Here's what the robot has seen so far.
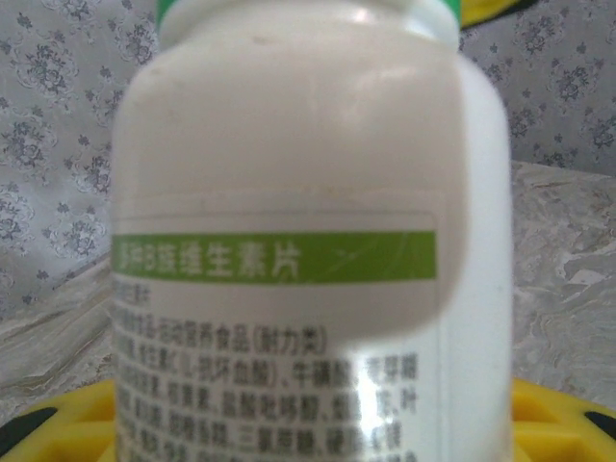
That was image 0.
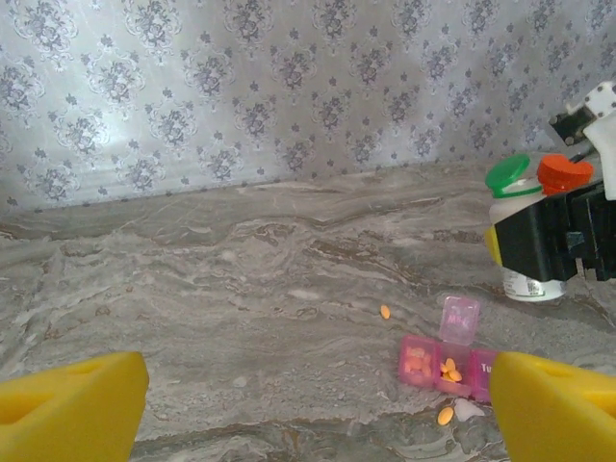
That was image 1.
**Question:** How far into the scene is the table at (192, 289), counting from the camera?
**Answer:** About 0.399 m.

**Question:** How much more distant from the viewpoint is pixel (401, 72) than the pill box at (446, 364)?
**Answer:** About 0.262 m.

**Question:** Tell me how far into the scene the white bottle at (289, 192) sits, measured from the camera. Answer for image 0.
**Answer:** About 0.044 m.

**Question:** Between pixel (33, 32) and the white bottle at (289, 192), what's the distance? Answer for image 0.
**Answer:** About 0.502 m.

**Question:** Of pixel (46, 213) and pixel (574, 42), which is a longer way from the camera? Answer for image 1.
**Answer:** Pixel (574, 42).

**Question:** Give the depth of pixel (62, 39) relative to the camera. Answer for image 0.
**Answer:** About 0.417 m.

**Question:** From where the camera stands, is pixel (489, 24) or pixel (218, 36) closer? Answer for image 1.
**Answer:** Pixel (218, 36).

